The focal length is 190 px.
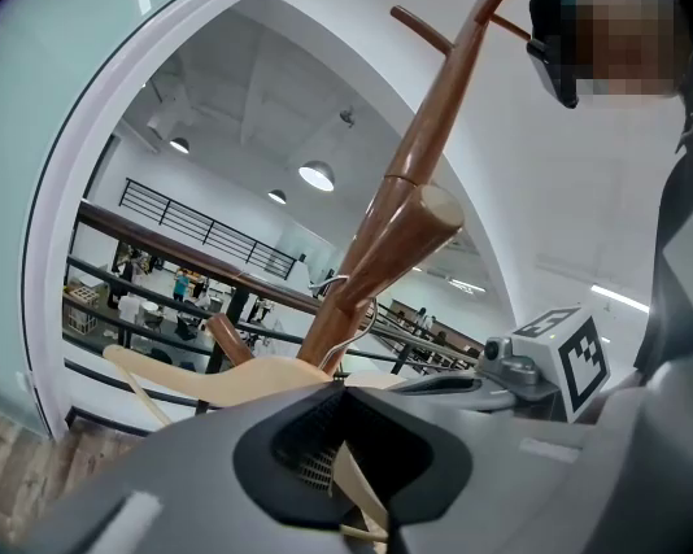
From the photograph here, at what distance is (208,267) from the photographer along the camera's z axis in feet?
2.287

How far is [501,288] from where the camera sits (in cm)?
270.7

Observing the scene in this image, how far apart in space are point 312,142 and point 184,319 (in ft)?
19.371

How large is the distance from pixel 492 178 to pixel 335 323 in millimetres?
2317

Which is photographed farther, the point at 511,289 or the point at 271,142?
the point at 271,142

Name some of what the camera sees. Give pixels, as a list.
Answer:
- curved white wall (73,155)
- hanger (351,479)

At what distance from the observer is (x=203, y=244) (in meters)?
5.302

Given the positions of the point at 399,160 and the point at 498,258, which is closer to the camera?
the point at 399,160

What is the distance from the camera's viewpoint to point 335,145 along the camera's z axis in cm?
368.1

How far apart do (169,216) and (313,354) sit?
7322mm

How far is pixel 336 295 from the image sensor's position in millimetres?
131

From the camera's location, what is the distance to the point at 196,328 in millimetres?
4986

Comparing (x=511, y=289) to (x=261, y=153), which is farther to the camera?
(x=261, y=153)

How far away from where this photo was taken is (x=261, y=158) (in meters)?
5.052

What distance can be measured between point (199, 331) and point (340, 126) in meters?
6.610

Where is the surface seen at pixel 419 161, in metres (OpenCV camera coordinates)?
(0.054, -0.085, 0.129)

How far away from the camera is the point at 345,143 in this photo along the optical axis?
136.35 inches

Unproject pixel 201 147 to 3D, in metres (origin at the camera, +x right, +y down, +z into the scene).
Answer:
(-4.032, -3.739, 4.241)
